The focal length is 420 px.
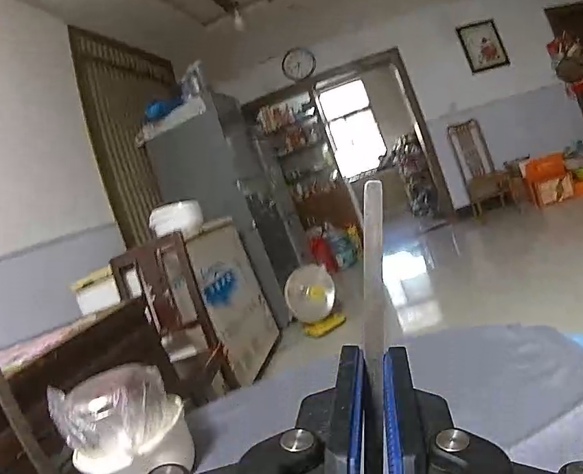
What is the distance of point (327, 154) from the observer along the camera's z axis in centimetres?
459.7

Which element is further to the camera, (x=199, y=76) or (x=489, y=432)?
(x=199, y=76)

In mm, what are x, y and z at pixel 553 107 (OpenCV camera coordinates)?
(2795, -1458, 3813)

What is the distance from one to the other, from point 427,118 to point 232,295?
3010mm

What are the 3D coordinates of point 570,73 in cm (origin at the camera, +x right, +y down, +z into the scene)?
(300.9, -187.1, 368.7)

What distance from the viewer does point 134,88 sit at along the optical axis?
3110mm

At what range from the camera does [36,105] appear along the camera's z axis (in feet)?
6.58

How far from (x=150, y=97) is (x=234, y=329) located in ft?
7.24

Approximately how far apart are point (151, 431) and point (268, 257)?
8.216 ft

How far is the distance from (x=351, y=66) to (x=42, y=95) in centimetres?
320.1

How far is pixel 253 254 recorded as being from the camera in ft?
9.54

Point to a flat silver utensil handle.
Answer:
(373, 270)

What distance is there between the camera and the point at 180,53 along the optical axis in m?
4.00

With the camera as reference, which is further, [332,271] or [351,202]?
[351,202]

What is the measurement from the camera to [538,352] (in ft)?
1.49

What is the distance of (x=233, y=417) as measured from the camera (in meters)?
0.63

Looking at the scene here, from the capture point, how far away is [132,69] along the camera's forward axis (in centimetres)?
314.9

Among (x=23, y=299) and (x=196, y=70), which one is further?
(x=196, y=70)
